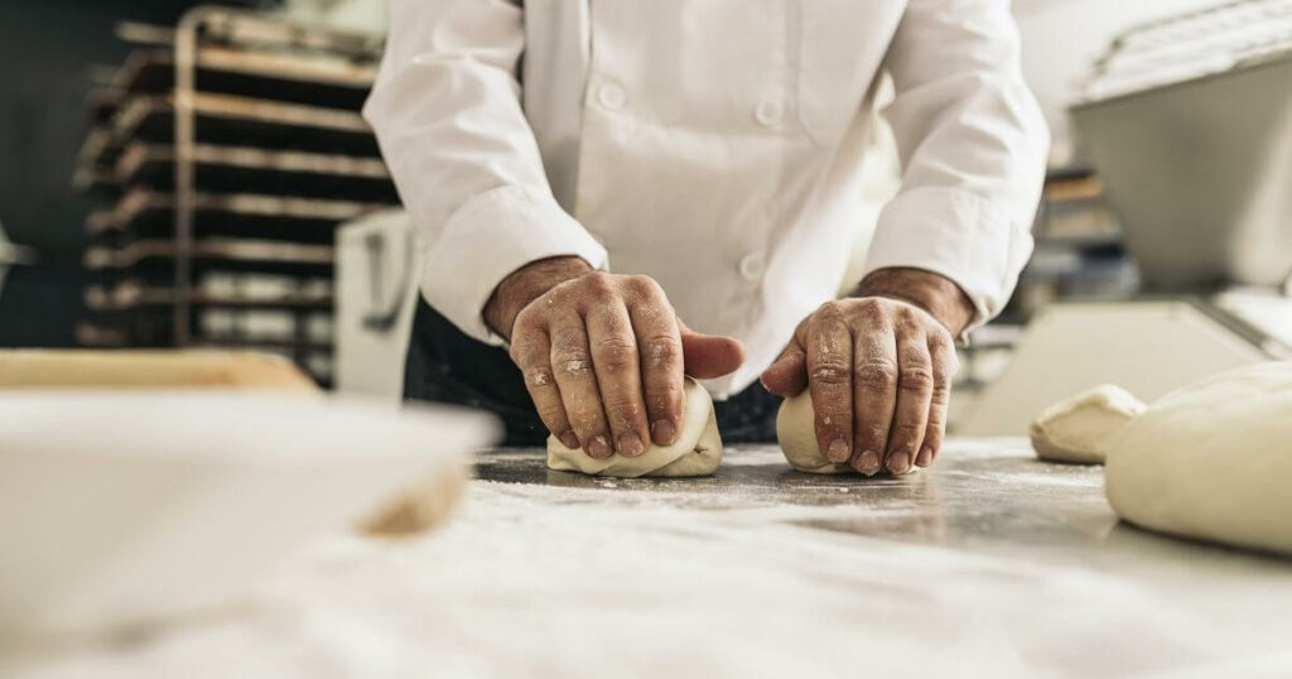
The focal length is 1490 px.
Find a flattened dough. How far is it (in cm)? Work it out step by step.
Location: (656, 458)
Edges: (549, 468), (717, 433)
Size in pixels = sqrt((717 - 549)^2 + (468 - 433)^2) = 172 px
Real size ≈ 9.5 cm
Depth = focal length * real size / size in pixels = 1490 * 9.5 / 172 = 82.3 cm
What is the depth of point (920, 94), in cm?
109.8
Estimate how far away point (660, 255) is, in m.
1.100
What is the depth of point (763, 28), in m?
1.059
